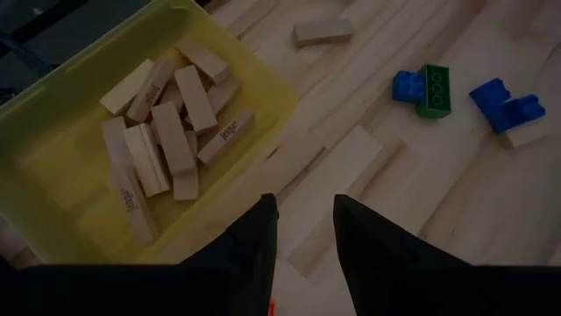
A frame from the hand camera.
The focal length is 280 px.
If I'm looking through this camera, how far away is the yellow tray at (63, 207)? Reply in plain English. From the lens, the yellow tray at (63, 207) is about 291 millimetres away.
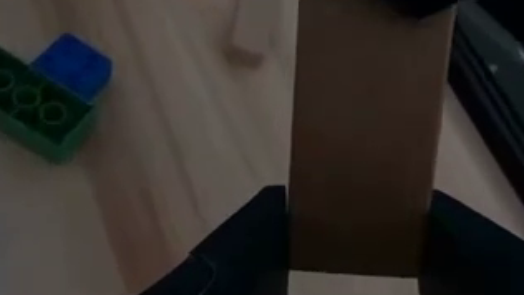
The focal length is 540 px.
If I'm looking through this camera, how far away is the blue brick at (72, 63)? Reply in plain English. From the lens, the blue brick at (72, 63) is about 301 millimetres away.
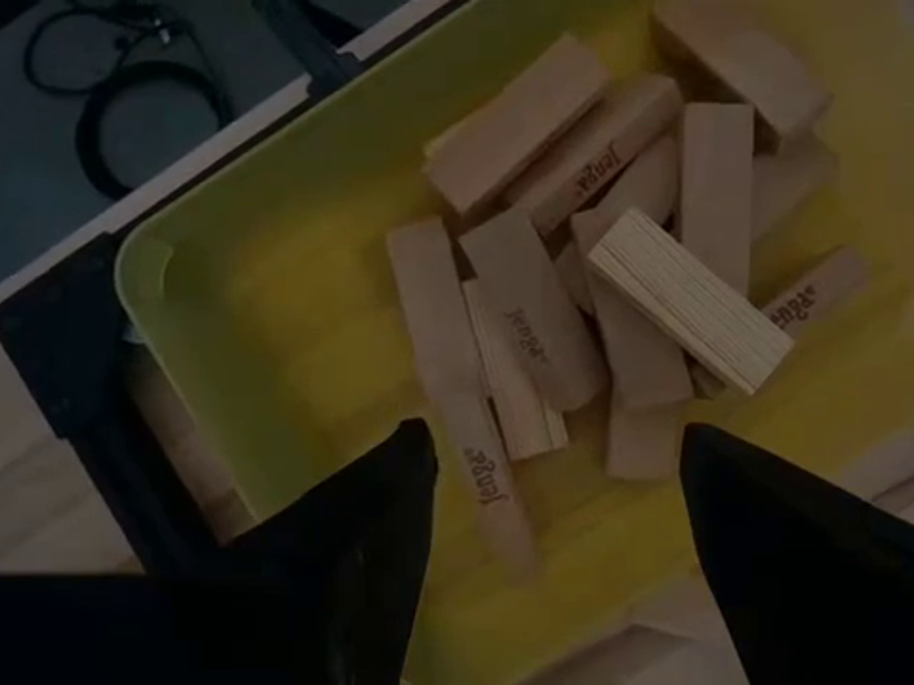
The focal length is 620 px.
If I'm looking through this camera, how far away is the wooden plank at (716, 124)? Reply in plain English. From the lens, the wooden plank at (716, 124) is about 221 millimetres away.
